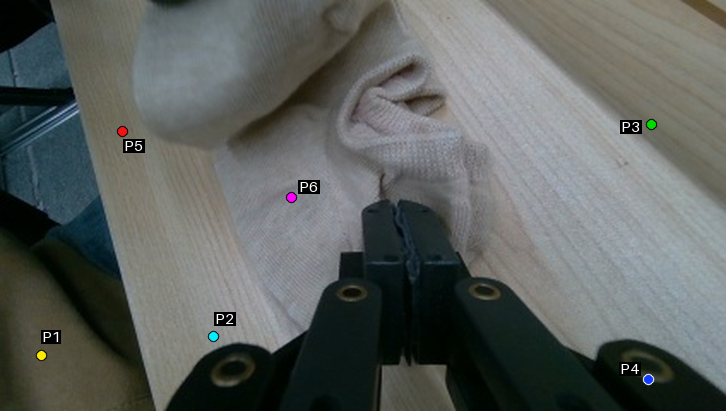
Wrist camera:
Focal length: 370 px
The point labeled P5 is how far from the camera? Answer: It's 161 millimeters away.
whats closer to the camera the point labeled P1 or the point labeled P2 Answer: The point labeled P2 is nearer.
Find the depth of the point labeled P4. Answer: Around 48 millimeters.
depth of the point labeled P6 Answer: 116 millimeters.
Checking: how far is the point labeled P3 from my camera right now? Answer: Its depth is about 111 millimeters.
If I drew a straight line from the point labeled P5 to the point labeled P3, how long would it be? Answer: Somewhere around 198 millimeters.
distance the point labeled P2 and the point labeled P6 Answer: Estimated: 51 millimeters.
